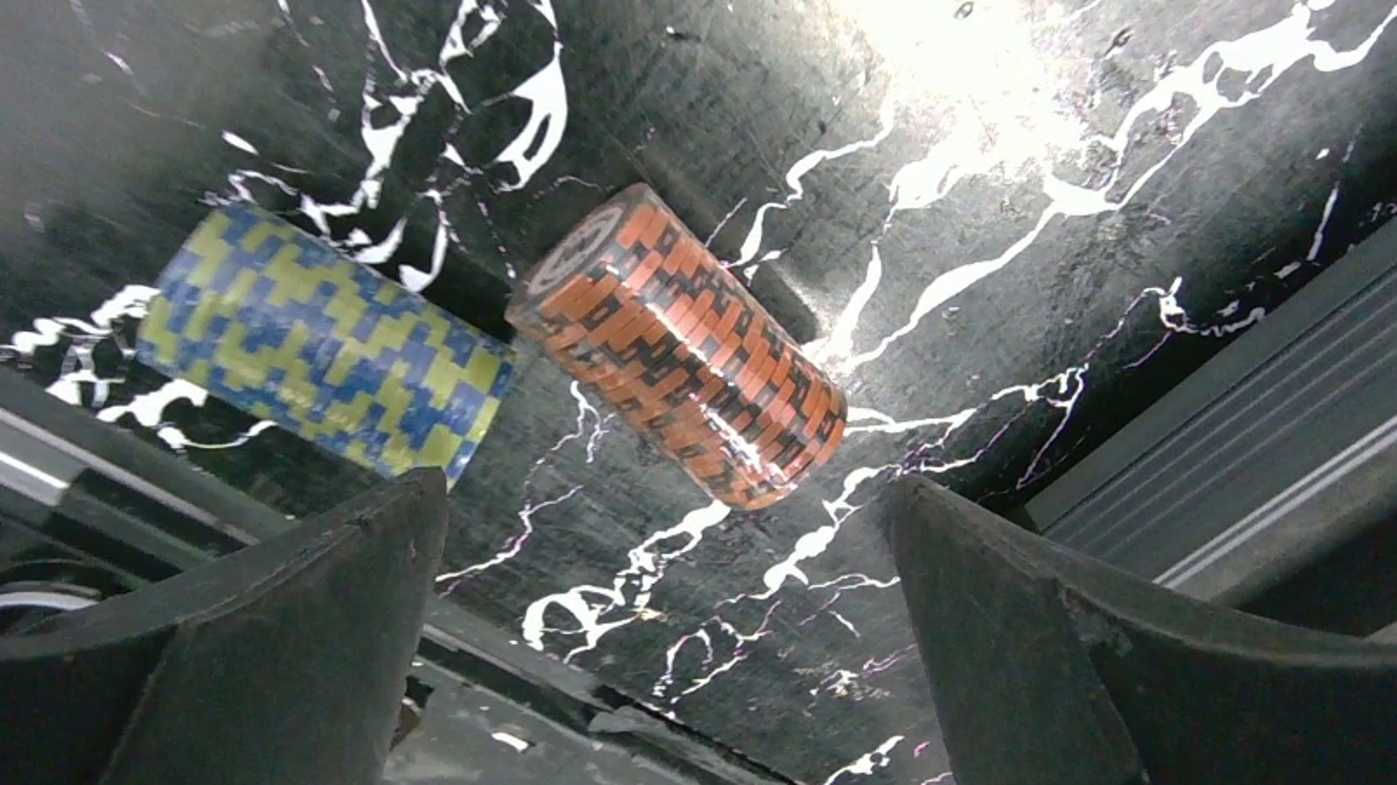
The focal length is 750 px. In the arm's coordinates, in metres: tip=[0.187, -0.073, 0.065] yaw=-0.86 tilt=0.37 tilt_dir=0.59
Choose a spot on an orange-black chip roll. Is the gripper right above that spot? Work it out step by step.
Orange-black chip roll: pixel (673, 346)
Where the gripper would land: (661, 449)
Offset right in the image ≈ 0.003 m
Offset up in the image ≈ 0.026 m
Image right, in the arm's axes = (cos(yaw), sin(yaw)) = (cos(-0.86), sin(-0.86)) = (0.652, -0.758)
Image up, in the arm's axes = (-sin(yaw), cos(yaw)) = (0.758, 0.652)
Move = offset right × image right + offset up × image up = 0.003 × (0.652, -0.758) + 0.026 × (0.758, 0.652) = (0.022, 0.015) m
Target = tip + move = (0.187, -0.073) + (0.022, 0.015) = (0.209, -0.058) m
Distance to move = √(0.022² + 0.015²) = 0.027 m
Lined up (within 0.02 m)? 0.027 ≥ 0.02, so no
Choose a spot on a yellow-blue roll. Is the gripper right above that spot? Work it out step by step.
Yellow-blue roll: pixel (325, 337)
Where the gripper would land: (661, 449)
Offset right in the image ≈ -0.066 m
Offset up in the image ≈ 0.028 m
Image right, in the arm's axes = (cos(yaw), sin(yaw)) = (cos(-0.86), sin(-0.86)) = (0.652, -0.758)
Image up, in the arm's axes = (-sin(yaw), cos(yaw)) = (0.758, 0.652)
Move = offset right × image right + offset up × image up = -0.066 × (0.652, -0.758) + 0.028 × (0.758, 0.652) = (-0.022, 0.068) m
Target = tip + move = (0.187, -0.073) + (-0.022, 0.068) = (0.165, -0.005) m
Distance to move = √((-0.022)² + 0.068²) = 0.071 m
Lined up (within 0.02 m)? 0.071 ≥ 0.02, so no
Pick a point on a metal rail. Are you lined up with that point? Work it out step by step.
Metal rail: pixel (1241, 481)
Where the gripper would land: (661, 449)
Offset right in the image ≈ 0.124 m
Offset up in the image ≈ -0.004 m
Image right, in the arm's axes = (cos(yaw), sin(yaw)) = (cos(-0.86), sin(-0.86)) = (0.652, -0.758)
Image up, in the arm's axes = (-sin(yaw), cos(yaw)) = (0.758, 0.652)
Move = offset right × image right + offset up × image up = 0.124 × (0.652, -0.758) + (-0.004) × (0.758, 0.652) = (0.078, -0.097) m
Target = tip + move = (0.187, -0.073) + (0.078, -0.097) = (0.265, -0.170) m
Distance to move = √(0.078² + (-0.097)²) = 0.124 m
Lined up (within 0.02 m)? 0.124 ≥ 0.02, so no
